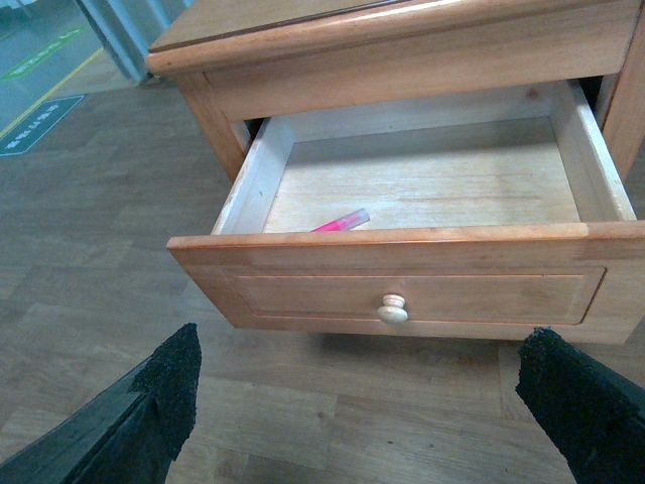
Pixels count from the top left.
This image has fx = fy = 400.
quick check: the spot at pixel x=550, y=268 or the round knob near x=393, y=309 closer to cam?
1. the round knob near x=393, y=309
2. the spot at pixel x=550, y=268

2

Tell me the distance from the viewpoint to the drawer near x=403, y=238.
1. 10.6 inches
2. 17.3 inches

1

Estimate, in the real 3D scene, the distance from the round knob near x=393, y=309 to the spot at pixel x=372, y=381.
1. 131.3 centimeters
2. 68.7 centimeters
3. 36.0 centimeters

3

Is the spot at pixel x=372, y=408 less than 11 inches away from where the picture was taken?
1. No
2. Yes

1

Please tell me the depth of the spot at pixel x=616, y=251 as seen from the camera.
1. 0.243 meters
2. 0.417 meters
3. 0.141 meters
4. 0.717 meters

1

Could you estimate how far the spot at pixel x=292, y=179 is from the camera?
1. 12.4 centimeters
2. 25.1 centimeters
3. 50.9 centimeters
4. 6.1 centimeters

3

